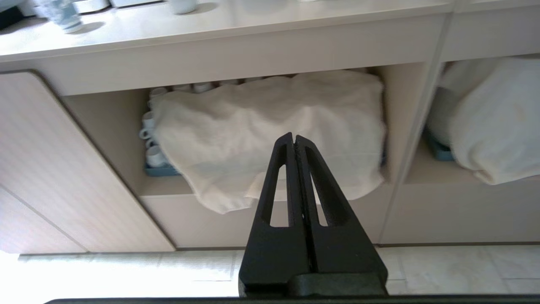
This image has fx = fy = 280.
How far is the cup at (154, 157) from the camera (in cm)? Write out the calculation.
True span ≈ 7.5 cm
Opposite edges: (151, 146), (158, 167)
Apparent span = √((158 − 151)² + (167 − 146)²) = 22 px
Depth = focal length × true span / apparent span = 280 × 7.5 / 22 = 95.5 cm
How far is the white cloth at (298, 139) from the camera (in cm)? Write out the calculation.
True span ≈ 67.3 cm
Opposite edges: (165, 154), (385, 130)
Apparent span = √((385 − 165)² + (154 − 130)²) = 221 px
Depth = focal length × true span / apparent span = 280 × 67.3 / 221 = 85.3 cm
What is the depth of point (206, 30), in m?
0.515
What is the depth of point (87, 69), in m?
0.579
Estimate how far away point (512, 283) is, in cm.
95.8
